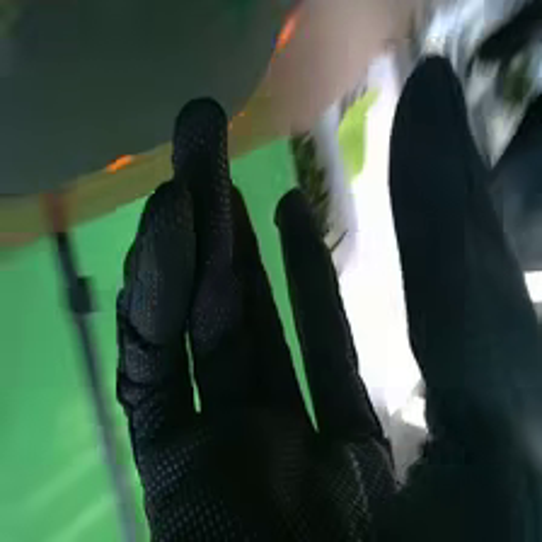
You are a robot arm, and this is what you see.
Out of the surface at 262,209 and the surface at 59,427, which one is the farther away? the surface at 262,209
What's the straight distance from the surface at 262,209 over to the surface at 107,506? 98.9 centimeters
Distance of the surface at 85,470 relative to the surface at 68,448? 7.9 centimeters
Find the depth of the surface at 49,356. 102.9 centimeters
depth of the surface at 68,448 104.9 centimeters
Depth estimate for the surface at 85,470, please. 107.1 centimeters
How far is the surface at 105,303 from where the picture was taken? 107.2 centimeters
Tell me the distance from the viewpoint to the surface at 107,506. 109.6 centimeters
